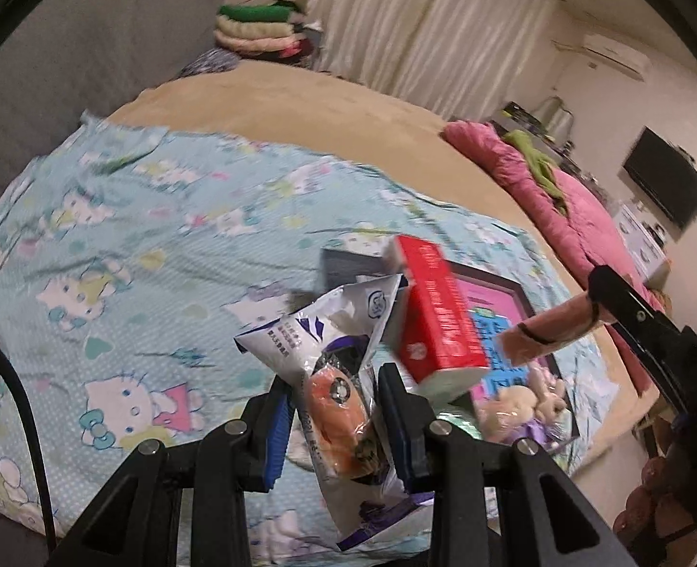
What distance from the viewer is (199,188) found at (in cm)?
41.1

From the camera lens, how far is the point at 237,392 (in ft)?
0.798

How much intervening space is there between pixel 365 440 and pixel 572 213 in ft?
4.144

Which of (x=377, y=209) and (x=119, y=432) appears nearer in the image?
(x=119, y=432)

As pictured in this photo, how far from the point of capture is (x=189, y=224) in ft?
1.162

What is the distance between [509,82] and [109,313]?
12.252 ft

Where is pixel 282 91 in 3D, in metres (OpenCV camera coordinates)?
(-0.240, -0.721, 0.914)

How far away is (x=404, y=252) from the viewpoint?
1.089 ft

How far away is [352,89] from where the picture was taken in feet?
4.349

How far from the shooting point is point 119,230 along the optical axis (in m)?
0.298

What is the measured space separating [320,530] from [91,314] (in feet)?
1.003

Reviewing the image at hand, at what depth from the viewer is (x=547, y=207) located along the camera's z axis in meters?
0.857

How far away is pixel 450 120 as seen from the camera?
277.2 centimetres

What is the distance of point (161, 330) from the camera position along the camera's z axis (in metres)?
0.248

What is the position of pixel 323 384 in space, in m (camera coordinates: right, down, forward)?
(-0.009, 0.034, 0.096)

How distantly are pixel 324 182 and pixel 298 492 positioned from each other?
1.667 feet

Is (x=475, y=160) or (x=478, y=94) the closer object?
(x=475, y=160)

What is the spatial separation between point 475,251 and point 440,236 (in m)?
0.091

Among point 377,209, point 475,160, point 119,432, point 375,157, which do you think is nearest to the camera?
point 119,432

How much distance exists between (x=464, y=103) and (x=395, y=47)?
1005mm

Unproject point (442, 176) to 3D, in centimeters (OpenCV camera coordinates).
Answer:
(27.8, -31.8, 80.6)

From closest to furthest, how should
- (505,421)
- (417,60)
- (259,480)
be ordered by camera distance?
(259,480)
(505,421)
(417,60)

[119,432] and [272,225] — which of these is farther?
[272,225]
